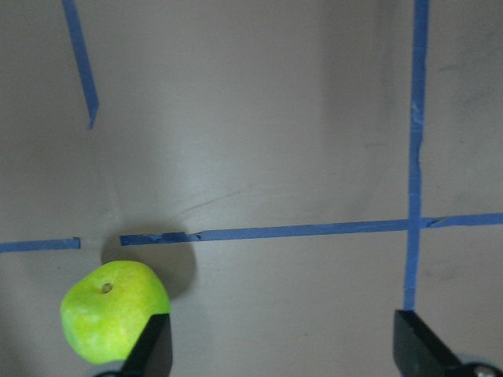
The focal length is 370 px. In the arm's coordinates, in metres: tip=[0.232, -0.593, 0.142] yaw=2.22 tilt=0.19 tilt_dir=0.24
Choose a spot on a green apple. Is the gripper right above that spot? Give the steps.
Green apple: at (107, 309)
Going straight down, the gripper lands at: (280, 209)
Gap right in the image ≈ -0.125 m
Gap up in the image ≈ -0.056 m
Image right, in the arm's axes = (cos(yaw), sin(yaw)) = (cos(2.22), sin(2.22)) = (-0.605, 0.797)
Image up, in the arm's axes = (-sin(yaw), cos(yaw)) = (-0.797, -0.605)
Move = gap right × image right + gap up × image up = -0.125 × (-0.605, 0.797) + (-0.056) × (-0.797, -0.605) = (0.120, -0.066) m
New position = tip + move = (0.232, -0.593) + (0.120, -0.066) = (0.352, -0.659) m
Length of the move = √(0.120² + (-0.066)²) = 0.137 m
Lined up (within 0.02 m)? 0.137 ≥ 0.02, so no
